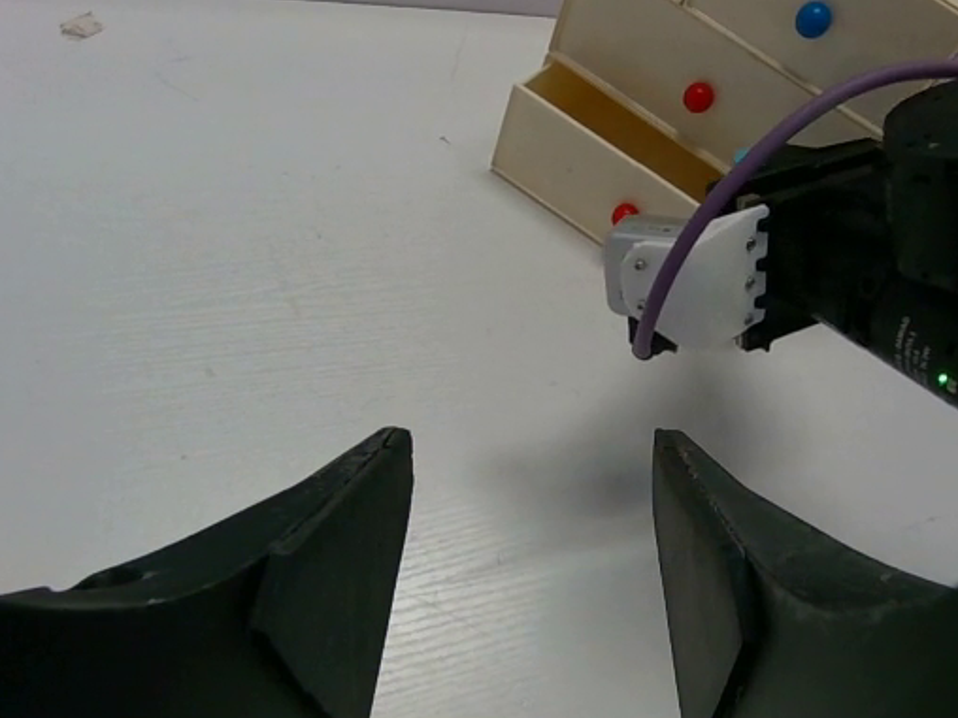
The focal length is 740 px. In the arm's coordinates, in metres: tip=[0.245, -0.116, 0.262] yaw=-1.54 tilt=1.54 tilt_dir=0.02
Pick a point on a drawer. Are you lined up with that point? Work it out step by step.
Drawer: at (576, 151)
Going straight down, the gripper lands at: (379, 711)
Gap right in the picture ≈ 0.073 m
Gap up in the picture ≈ 0.345 m
Picture right, in the arm's axes = (cos(yaw), sin(yaw)) = (cos(-1.54), sin(-1.54)) = (0.031, -1.000)
Picture up, in the arm's axes = (-sin(yaw), cos(yaw)) = (1.000, 0.031)
Move = gap right × picture right + gap up × picture up = 0.073 × (0.031, -1.000) + 0.345 × (1.000, 0.031) = (0.347, -0.062) m
Target = tip + move = (0.245, -0.116) + (0.347, -0.062) = (0.592, -0.178) m
Distance to move = √(0.347² + (-0.062)²) = 0.352 m
Lined up (within 0.02 m)? 0.352 ≥ 0.02, so no
